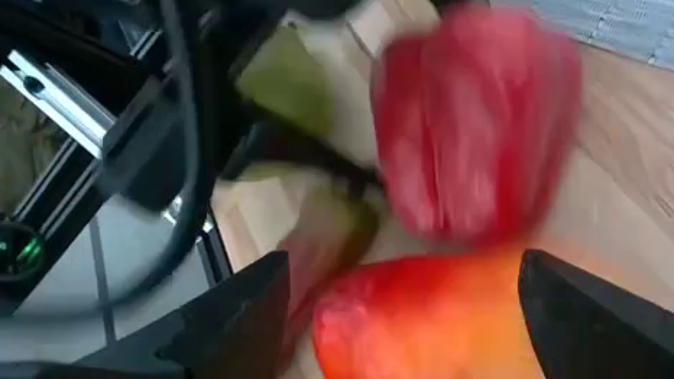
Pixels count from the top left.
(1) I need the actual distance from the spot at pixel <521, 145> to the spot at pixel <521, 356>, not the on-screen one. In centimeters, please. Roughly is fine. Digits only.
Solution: 6
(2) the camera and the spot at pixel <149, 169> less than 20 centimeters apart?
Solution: yes
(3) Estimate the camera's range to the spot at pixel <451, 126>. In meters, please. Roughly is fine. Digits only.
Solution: 0.15
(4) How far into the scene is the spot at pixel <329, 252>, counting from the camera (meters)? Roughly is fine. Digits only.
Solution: 0.22
